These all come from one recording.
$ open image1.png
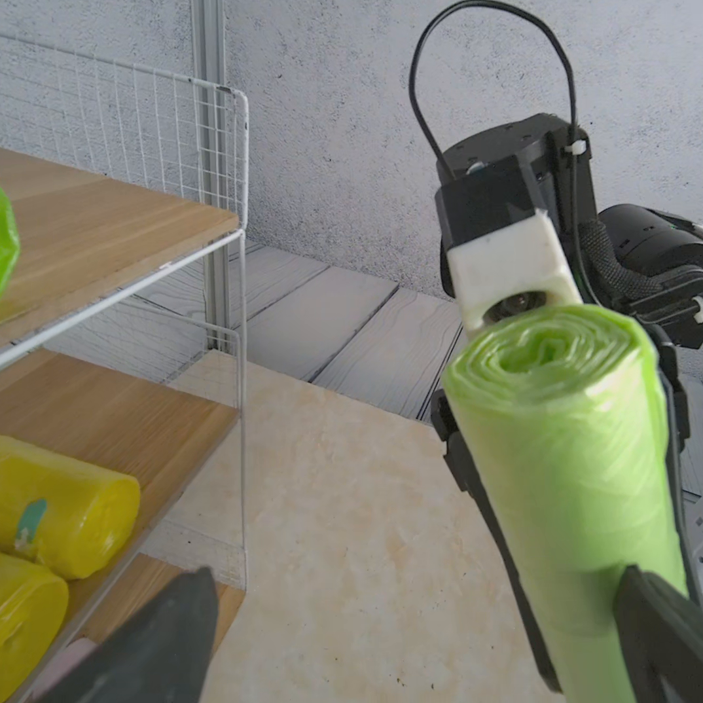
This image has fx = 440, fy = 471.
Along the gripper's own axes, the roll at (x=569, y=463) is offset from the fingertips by 0.032 m to the right, 0.029 m up and 0.003 m forward.
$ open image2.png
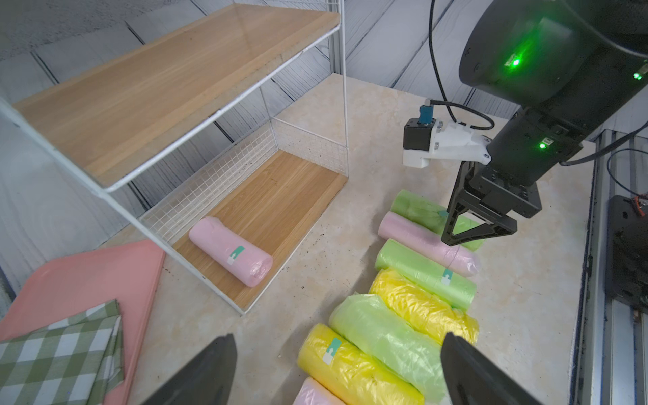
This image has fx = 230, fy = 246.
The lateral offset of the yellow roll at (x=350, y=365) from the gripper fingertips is 0.020 m to the right.
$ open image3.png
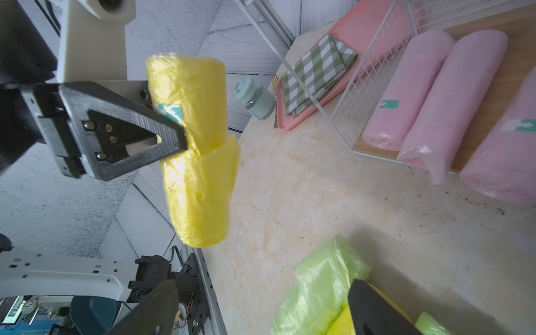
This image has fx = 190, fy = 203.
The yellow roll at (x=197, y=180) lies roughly 0.079 m from the fingertips.
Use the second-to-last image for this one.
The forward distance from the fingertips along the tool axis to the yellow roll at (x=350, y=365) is 0.088 m.
